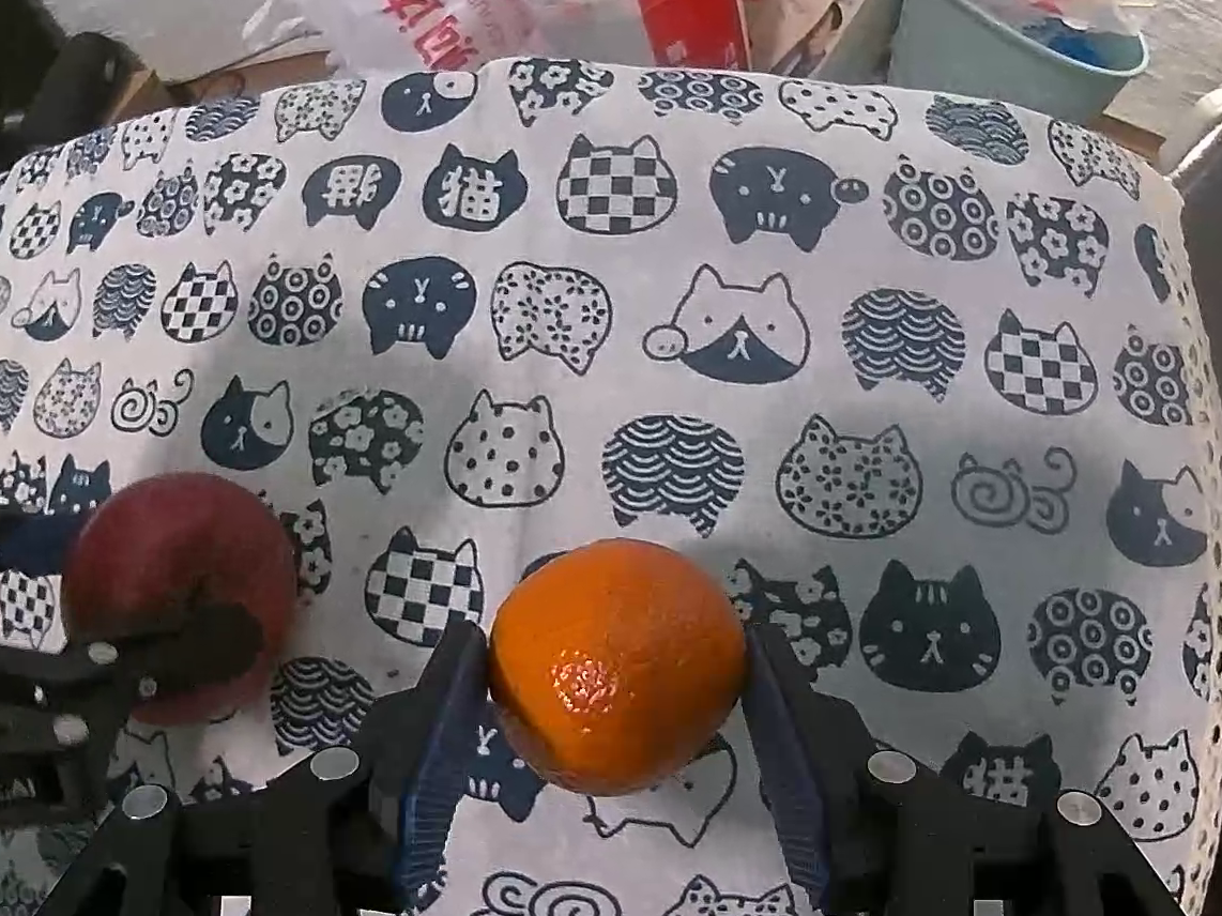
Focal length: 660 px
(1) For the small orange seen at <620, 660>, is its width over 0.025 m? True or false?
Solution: true
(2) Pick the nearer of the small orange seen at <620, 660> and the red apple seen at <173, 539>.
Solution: It looks like the small orange is nearer.
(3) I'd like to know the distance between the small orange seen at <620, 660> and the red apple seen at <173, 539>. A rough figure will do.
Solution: approx 11 cm
